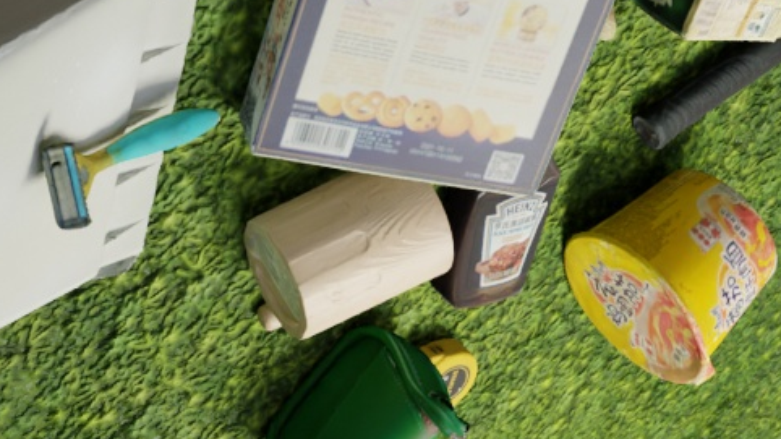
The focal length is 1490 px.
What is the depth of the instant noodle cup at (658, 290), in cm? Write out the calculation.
Edges: (607, 340), (747, 202)
Actual size across the line of sight ≈ 14.9 cm
Size in the image = sqrt((747 - 607)^2 + (340 - 202)^2) = 197 px
Distance = focal length * actual size / size in the image = 1490 * 14.9 / 197 = 112.7 cm
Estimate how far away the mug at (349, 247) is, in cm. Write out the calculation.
Edges: (259, 311), (449, 221)
Actual size across the line of sight ≈ 13.2 cm
Size in the image = sqrt((449 - 259)^2 + (311 - 221)^2) = 210 px
Distance = focal length * actual size / size in the image = 1490 * 13.2 / 210 = 93.7 cm
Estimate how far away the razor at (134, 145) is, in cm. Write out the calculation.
Edges: (42, 168), (219, 120)
Actual size across the line of sight ≈ 9.5 cm
Size in the image = sqrt((219 - 42)^2 + (168 - 120)^2) = 183 px
Distance = focal length * actual size / size in the image = 1490 * 9.5 / 183 = 77.3 cm
